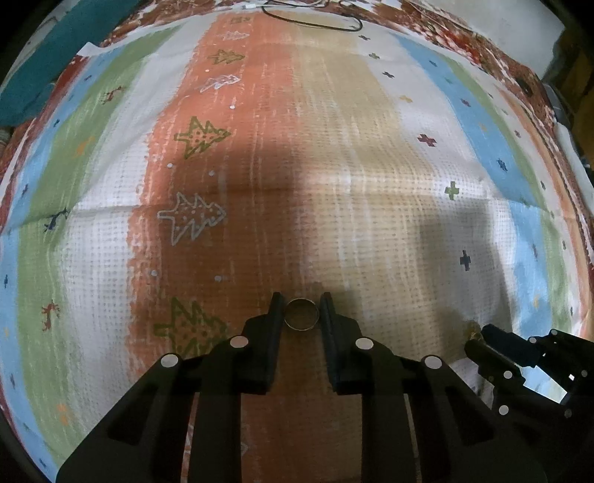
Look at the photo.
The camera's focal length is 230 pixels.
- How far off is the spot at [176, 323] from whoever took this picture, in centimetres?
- 10.4 centimetres
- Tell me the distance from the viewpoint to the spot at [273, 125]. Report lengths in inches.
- 6.0 inches
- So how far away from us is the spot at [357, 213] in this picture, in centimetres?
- 14.0 centimetres
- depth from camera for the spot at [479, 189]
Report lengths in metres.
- 0.159 metres
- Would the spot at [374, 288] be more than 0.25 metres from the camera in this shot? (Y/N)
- N
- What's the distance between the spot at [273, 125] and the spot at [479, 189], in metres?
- 0.189 metres
